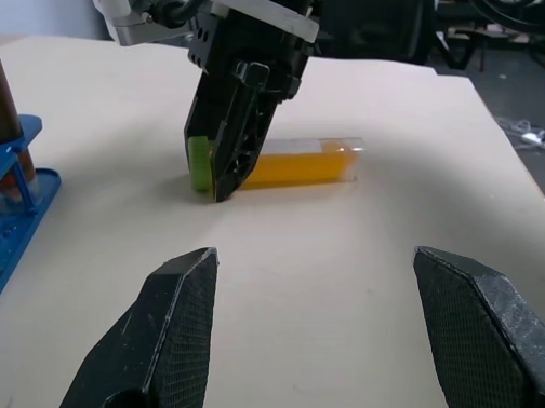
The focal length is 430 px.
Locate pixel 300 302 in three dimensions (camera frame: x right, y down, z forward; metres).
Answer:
(0.013, 0.045, 0.191)

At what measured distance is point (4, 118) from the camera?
0.22 metres

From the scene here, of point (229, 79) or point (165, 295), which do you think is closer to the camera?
point (165, 295)

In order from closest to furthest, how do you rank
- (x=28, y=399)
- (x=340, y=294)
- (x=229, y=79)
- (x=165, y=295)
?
1. (x=165, y=295)
2. (x=28, y=399)
3. (x=340, y=294)
4. (x=229, y=79)

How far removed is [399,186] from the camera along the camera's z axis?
0.28m

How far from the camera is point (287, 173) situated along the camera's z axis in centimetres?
27.6

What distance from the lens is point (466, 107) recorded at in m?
0.43

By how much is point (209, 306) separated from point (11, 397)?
0.11m

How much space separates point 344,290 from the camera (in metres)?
0.20

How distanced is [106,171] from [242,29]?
13.9 centimetres

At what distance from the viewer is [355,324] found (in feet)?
0.59

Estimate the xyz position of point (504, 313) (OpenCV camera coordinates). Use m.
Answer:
(0.038, 0.018, 0.067)

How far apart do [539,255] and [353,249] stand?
0.10 m

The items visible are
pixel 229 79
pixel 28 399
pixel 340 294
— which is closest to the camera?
pixel 28 399

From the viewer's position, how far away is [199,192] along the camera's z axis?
0.884ft

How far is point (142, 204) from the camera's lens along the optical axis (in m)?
0.26

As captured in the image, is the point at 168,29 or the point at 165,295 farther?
the point at 168,29

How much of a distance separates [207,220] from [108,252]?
56mm

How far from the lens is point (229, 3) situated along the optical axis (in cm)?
21.1

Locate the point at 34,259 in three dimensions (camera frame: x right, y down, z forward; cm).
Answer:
(-12.3, 2.9, 21.5)

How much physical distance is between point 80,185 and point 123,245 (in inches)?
3.03

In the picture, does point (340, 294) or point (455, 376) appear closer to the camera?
point (455, 376)
